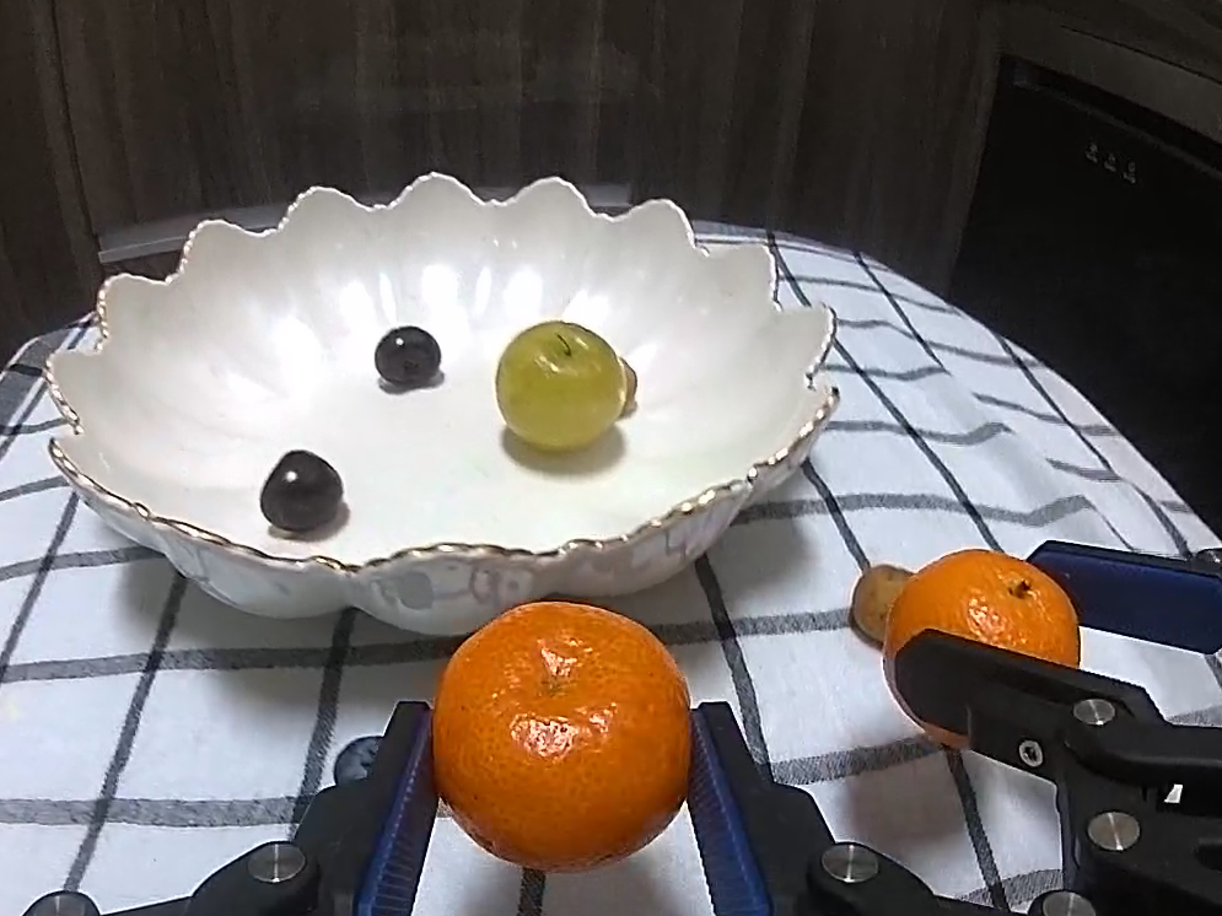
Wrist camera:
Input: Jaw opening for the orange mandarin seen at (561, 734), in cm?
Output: 4cm
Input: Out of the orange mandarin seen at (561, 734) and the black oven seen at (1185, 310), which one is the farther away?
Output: the black oven
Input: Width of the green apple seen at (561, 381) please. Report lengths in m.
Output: 0.05m
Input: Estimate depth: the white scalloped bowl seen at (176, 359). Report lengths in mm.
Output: 287mm
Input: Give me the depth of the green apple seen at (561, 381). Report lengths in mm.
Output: 261mm
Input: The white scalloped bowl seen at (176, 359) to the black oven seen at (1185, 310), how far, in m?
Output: 0.73m
